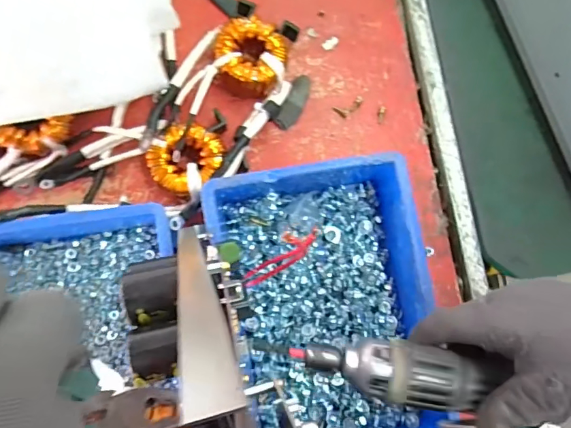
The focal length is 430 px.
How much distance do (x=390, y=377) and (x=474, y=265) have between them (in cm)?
27.0

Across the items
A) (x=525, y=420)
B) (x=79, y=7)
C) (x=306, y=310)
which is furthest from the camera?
(x=306, y=310)

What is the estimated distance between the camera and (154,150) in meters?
0.455

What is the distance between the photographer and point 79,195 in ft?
1.615

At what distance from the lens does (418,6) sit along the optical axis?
518mm

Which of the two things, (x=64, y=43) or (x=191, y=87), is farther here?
(x=191, y=87)

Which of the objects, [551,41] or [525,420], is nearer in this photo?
[525,420]

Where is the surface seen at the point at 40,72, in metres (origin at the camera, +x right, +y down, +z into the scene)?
(-0.216, -0.125, 0.403)

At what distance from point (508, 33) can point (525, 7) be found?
0.038 meters

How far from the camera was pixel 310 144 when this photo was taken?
504 millimetres

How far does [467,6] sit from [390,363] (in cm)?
46.1

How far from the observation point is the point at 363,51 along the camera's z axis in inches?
20.53

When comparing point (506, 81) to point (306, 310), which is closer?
point (306, 310)

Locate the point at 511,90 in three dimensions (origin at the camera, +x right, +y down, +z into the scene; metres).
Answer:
(0.275, -0.150, 0.507)

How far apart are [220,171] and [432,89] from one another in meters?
0.270

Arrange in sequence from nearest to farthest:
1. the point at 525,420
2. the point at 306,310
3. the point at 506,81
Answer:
the point at 525,420, the point at 306,310, the point at 506,81

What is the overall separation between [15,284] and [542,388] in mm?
458

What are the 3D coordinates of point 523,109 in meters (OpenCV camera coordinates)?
(0.288, -0.127, 0.503)

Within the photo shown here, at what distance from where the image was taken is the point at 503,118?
0.511m

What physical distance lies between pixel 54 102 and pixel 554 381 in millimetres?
442

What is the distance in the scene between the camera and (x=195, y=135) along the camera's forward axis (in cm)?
45.7

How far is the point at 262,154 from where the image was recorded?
1.651 ft

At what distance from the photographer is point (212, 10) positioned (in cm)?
52.4
